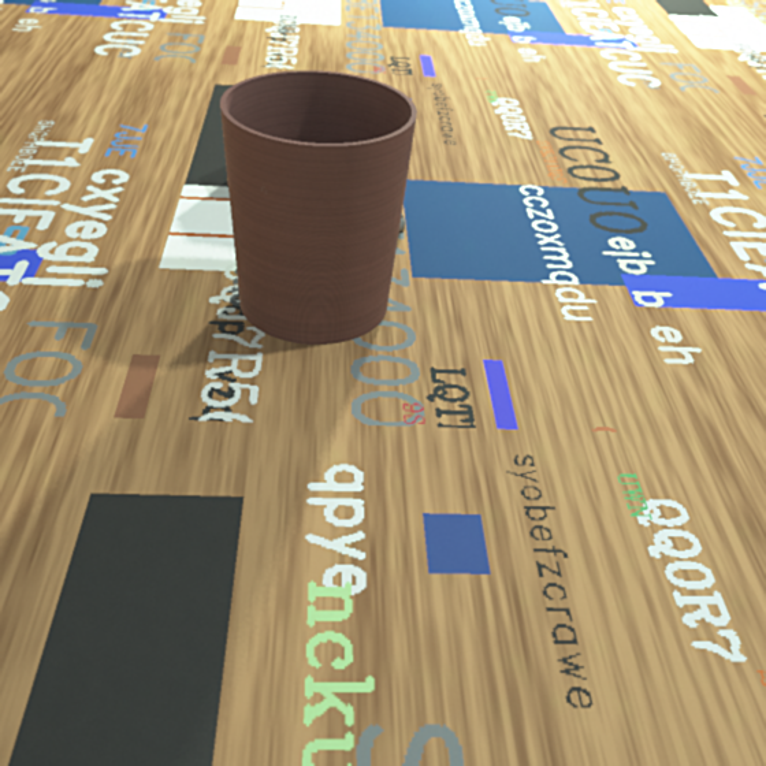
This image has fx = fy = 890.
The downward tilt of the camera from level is 38°.
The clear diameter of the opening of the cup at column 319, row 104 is 6.6cm.
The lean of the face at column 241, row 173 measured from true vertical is 3°.
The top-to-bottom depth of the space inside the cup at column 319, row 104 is 7.9cm.
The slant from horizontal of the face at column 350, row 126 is 87°.
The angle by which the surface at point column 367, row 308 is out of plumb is 3°.
